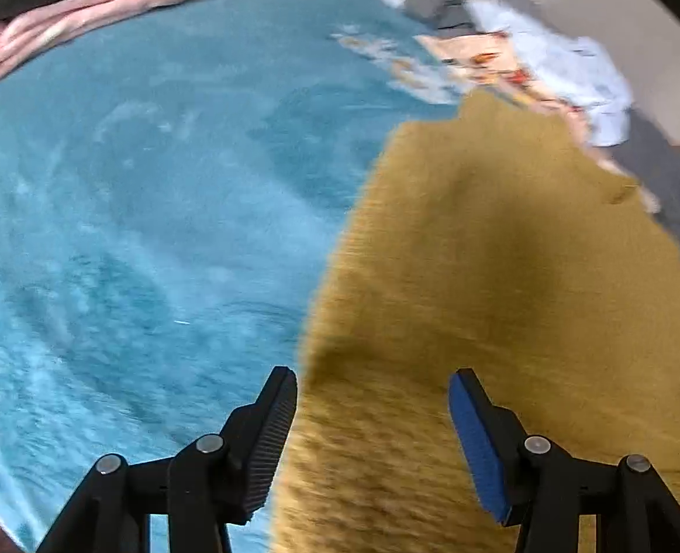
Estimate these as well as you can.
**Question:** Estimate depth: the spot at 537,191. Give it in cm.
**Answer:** 26.4 cm

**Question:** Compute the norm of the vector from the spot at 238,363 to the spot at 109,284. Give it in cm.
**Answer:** 7.2 cm

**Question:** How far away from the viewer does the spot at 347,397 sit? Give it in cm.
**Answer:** 13.4 cm

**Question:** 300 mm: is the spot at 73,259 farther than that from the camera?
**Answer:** nope

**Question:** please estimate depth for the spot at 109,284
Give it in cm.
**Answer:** 14.3 cm

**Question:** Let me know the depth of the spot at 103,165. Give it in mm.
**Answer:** 172 mm

